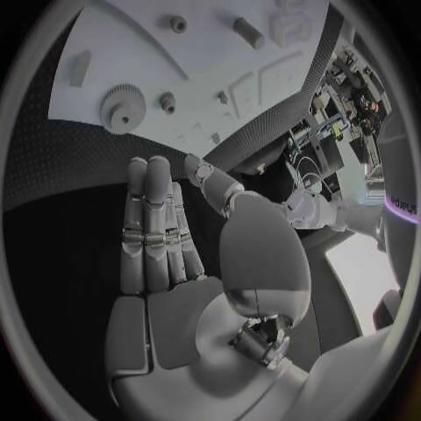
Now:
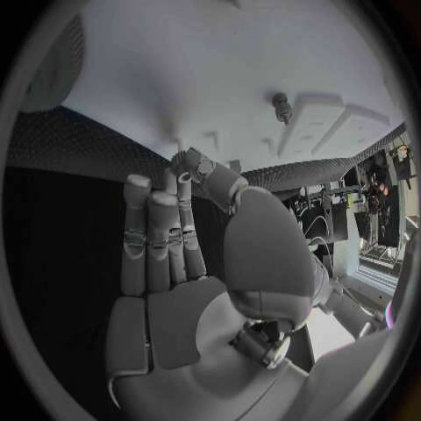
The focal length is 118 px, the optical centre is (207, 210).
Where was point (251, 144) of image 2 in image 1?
[218, 120]
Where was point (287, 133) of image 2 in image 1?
[234, 105]
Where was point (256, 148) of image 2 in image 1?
[223, 121]
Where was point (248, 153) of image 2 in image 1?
[220, 126]
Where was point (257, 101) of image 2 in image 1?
[211, 101]
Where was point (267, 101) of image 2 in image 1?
[216, 98]
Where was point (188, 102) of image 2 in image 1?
[183, 115]
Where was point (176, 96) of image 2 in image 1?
[178, 114]
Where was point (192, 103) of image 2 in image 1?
[185, 115]
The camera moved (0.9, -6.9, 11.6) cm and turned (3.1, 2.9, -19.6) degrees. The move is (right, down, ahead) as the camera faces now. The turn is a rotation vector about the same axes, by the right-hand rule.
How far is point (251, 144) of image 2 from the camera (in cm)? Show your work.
Match in image 1: (218, 120)
Lens distortion: too large to triangulate
Estimated depth ~ 14.0 cm
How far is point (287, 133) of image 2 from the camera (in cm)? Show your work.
Match in image 1: (234, 105)
Lens distortion: too large to triangulate
Estimated depth ~ 10.8 cm
